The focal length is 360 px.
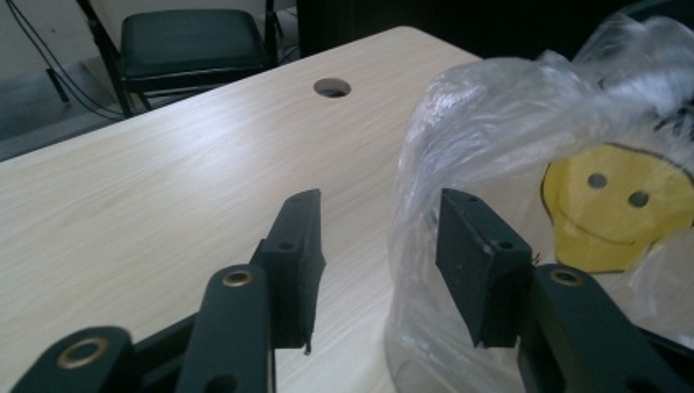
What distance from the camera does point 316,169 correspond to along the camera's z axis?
1.184ft

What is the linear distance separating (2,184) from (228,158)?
7.71 inches

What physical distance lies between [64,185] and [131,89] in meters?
0.71

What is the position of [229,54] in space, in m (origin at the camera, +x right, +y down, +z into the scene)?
(-0.323, -0.390, 0.973)

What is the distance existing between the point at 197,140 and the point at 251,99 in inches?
3.68

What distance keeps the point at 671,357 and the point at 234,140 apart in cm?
37.9

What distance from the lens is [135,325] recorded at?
0.24 metres

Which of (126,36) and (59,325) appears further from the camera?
(126,36)

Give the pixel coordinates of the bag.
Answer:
(506, 123)

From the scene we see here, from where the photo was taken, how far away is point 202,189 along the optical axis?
33.2 cm

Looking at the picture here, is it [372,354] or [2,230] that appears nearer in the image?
[372,354]

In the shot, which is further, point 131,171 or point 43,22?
point 43,22

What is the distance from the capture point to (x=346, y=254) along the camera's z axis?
0.969 ft

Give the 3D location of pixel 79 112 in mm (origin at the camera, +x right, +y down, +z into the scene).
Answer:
(-1051, -332, 1381)

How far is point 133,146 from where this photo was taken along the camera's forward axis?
1.190 feet

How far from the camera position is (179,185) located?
0.33 m

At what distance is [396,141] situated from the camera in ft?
1.32

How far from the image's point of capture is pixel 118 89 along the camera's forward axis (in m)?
0.92
